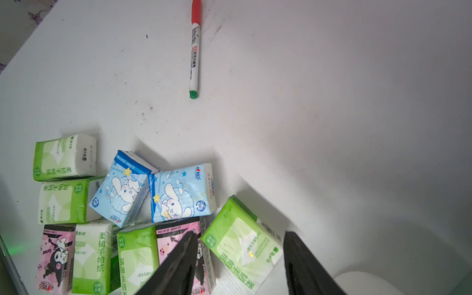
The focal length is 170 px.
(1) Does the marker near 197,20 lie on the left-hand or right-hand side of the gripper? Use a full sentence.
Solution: Relative to the end effector, the marker near 197,20 falls on the left.
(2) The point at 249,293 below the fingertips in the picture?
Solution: Yes.
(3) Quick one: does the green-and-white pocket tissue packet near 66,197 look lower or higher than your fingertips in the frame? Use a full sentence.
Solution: The green-and-white pocket tissue packet near 66,197 is higher in the frame.
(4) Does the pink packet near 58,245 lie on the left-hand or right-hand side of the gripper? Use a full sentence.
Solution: Relative to the end effector, the pink packet near 58,245 falls on the left.
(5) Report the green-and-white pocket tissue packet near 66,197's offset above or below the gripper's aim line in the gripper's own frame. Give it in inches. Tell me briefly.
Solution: Move the gripper 2.5 inches down.
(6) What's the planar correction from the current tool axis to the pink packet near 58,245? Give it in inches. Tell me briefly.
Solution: Move 8.9 inches left and 4.3 inches down.
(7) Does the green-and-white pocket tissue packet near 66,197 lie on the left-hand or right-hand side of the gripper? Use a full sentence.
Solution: Relative to the end effector, the green-and-white pocket tissue packet near 66,197 falls on the left.
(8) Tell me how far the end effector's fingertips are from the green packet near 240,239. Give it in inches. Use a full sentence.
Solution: From the fingertips, the distance to the green packet near 240,239 comes to 3.0 inches.
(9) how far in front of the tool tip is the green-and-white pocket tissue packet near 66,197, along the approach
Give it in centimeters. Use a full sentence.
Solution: Ignoring sideways offset, the green-and-white pocket tissue packet near 66,197 is ahead of the fingertips along the approach axis by 10.1 centimeters.
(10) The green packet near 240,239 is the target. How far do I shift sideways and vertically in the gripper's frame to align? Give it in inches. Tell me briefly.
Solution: Move 0.1 inches right and 2.4 inches down.
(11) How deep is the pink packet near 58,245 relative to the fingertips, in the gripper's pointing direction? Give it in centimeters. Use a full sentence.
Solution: The approach-axis offset between the TCP and the pink packet near 58,245 is 7.0 centimeters.
